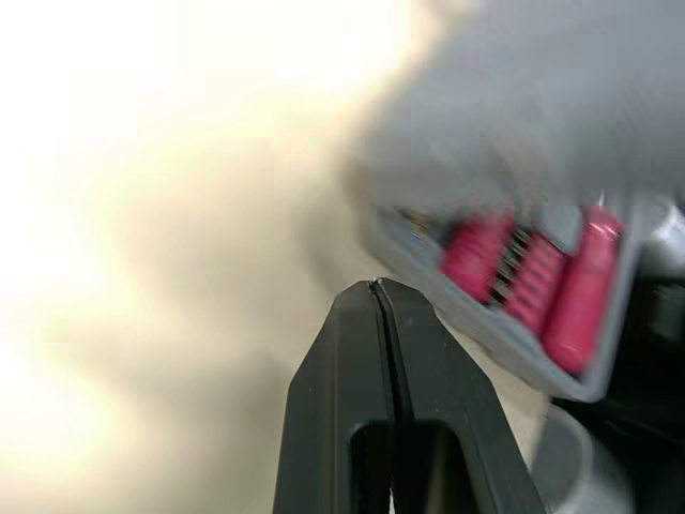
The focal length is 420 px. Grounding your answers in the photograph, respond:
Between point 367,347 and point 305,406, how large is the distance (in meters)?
0.01

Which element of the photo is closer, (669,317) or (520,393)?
(520,393)

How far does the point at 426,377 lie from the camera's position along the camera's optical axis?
62mm

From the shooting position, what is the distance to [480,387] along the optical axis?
0.06 m

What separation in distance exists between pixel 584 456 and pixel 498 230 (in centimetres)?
17.9

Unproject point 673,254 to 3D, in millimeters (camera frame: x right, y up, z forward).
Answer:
(292, 1, 355)

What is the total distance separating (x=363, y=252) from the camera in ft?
0.52

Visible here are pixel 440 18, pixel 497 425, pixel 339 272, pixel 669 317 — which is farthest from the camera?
pixel 669 317

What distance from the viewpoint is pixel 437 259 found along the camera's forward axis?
16.2cm

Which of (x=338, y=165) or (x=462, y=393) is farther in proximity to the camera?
(x=338, y=165)

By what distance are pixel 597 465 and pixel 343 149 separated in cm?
25.7

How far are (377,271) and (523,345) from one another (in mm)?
65

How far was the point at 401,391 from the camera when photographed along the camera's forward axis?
60mm

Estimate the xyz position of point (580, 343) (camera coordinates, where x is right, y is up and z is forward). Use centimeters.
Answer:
(10.0, -3.5, 16.8)

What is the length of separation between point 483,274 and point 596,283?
6.1 centimetres

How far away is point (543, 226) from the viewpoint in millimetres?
183

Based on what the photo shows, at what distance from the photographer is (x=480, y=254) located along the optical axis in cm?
16.4

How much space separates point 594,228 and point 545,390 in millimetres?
81

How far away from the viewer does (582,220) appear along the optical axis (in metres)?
0.20

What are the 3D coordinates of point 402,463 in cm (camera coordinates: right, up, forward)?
(1.0, -3.0, 6.0)

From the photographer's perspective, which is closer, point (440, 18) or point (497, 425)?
point (497, 425)

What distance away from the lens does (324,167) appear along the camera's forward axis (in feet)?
0.53

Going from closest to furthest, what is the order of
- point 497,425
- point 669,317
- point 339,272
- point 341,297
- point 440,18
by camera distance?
1. point 497,425
2. point 341,297
3. point 339,272
4. point 440,18
5. point 669,317
